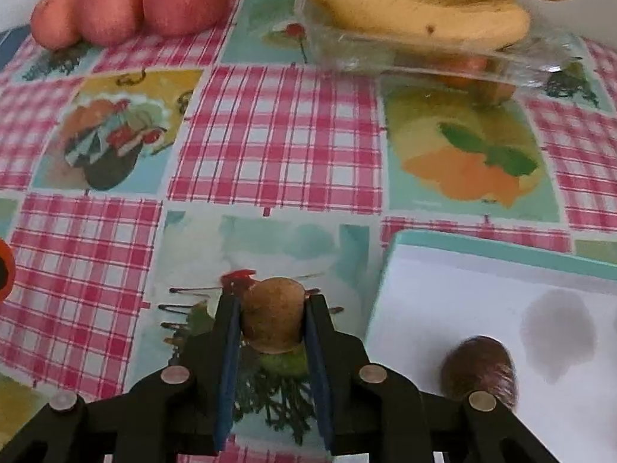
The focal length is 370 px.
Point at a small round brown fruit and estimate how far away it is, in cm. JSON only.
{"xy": [274, 301], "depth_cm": 10.9}
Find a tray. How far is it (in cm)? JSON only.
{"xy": [449, 287], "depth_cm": 16.4}
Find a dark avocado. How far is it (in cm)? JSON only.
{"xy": [478, 365], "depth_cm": 12.2}
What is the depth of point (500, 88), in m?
0.20
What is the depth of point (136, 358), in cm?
17.2
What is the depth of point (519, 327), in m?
0.15
